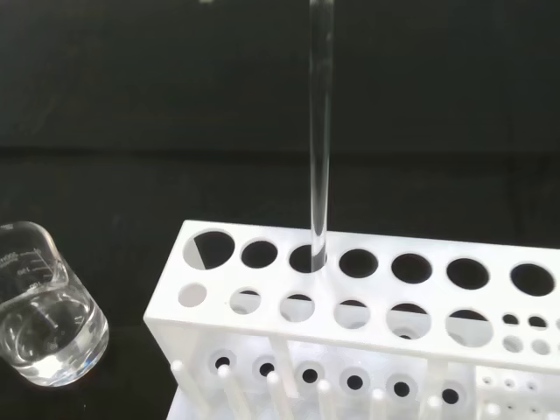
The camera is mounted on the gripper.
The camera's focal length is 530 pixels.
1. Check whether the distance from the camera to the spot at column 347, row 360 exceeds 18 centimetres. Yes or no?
Yes
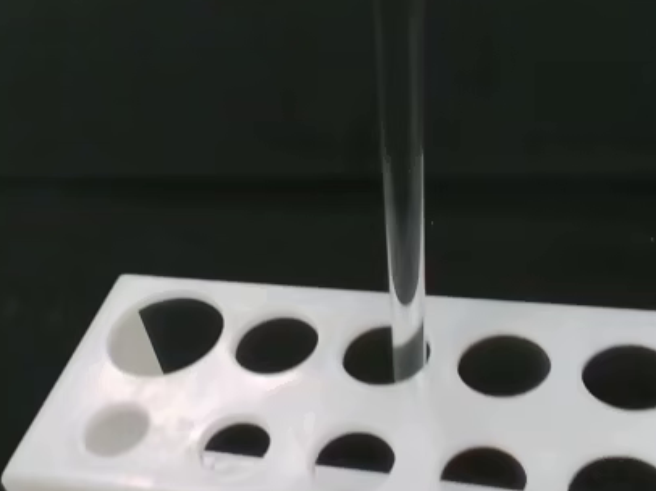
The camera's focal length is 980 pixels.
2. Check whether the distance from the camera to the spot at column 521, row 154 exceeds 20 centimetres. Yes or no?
Yes
